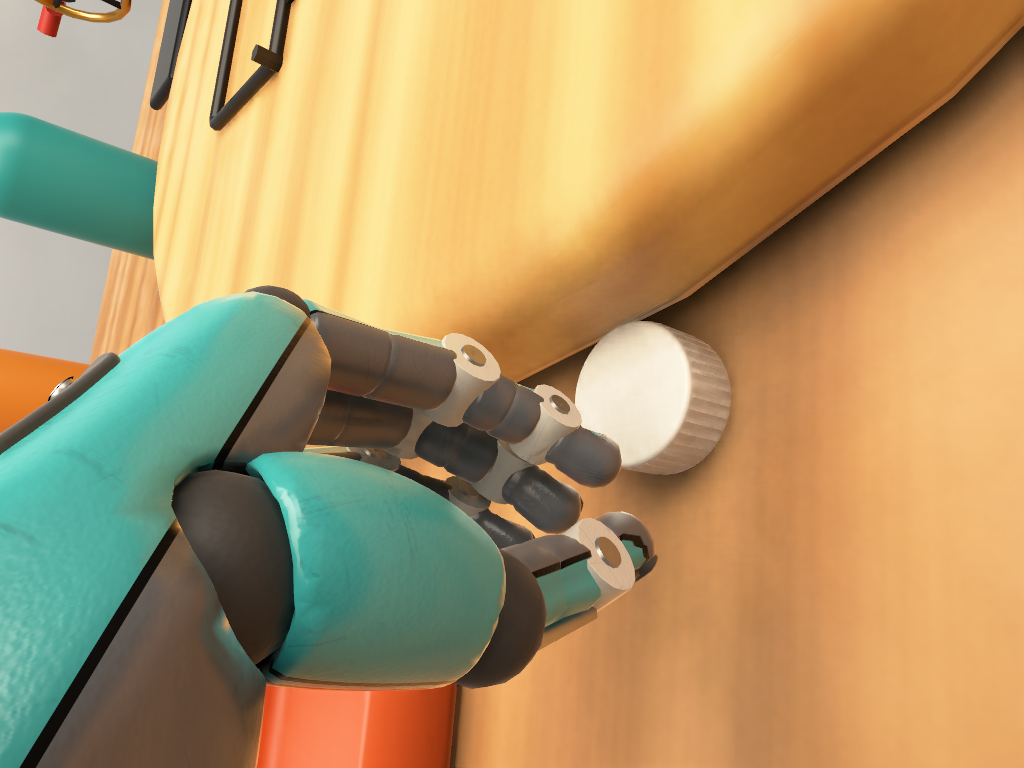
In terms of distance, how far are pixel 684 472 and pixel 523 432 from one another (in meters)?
0.058

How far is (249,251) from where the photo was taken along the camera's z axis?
0.264 meters

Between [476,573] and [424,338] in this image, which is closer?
[476,573]

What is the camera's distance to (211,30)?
1.251 ft

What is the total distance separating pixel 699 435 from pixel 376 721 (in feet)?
0.355

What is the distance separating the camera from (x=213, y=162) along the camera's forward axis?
1.074 feet

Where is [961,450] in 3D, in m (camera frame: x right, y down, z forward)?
(0.072, 0.011, 0.114)

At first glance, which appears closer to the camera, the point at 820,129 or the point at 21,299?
the point at 820,129

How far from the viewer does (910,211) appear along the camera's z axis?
5.02 inches

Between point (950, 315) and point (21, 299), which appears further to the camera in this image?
point (21, 299)

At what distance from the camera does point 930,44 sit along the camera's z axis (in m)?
0.106

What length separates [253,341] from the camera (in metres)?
0.074

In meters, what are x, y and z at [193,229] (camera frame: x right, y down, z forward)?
(-0.149, -0.072, 0.333)

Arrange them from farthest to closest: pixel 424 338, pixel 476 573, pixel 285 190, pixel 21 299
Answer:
pixel 21 299 > pixel 285 190 > pixel 424 338 > pixel 476 573

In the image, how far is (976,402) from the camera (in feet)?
0.374

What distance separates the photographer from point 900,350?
124mm

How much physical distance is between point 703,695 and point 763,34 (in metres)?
0.119

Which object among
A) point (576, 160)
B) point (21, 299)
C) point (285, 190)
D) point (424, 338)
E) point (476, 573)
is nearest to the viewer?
point (476, 573)

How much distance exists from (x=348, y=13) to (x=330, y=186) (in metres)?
0.063

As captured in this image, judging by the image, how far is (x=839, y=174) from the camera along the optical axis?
0.129 meters

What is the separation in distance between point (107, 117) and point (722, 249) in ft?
4.580

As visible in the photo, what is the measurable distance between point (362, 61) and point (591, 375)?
12.8cm

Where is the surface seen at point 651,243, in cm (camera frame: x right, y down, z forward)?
(2.6, -2.6, 13.1)
